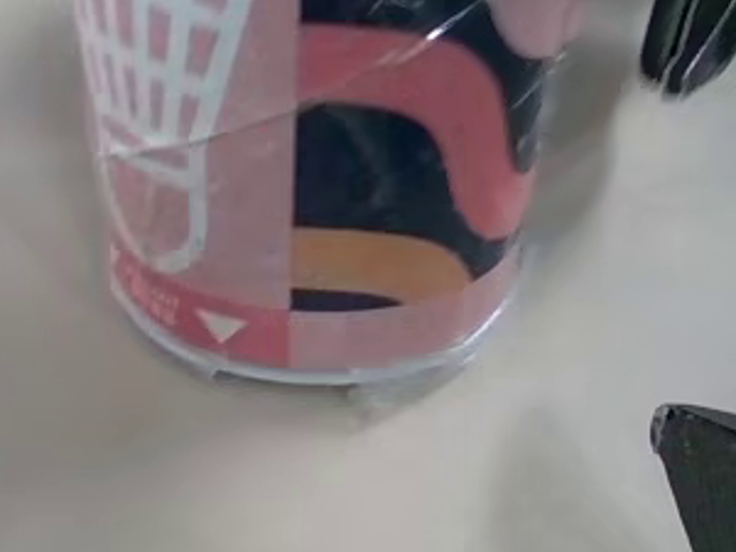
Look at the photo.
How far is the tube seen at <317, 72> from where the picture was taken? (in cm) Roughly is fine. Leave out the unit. 10
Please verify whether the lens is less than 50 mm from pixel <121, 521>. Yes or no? No
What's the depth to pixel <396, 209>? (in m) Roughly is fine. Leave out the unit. 0.11
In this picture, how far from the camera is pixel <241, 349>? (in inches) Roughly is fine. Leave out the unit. 5
